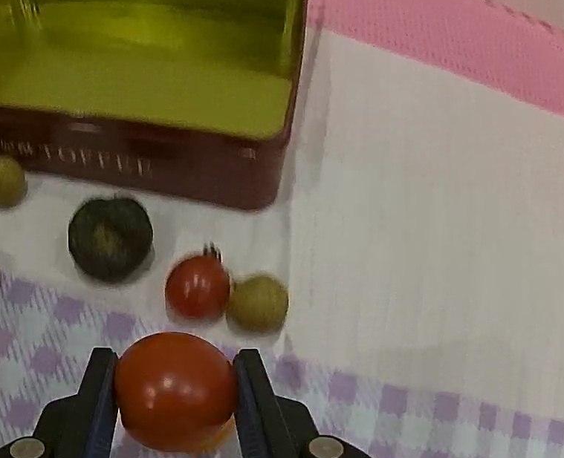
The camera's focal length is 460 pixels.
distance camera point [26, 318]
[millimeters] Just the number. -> 181
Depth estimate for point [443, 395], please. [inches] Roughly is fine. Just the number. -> 8
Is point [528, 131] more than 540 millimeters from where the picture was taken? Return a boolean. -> false
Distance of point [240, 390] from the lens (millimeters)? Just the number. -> 105
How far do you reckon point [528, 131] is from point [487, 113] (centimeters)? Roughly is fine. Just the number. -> 4
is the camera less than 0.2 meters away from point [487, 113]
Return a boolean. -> false
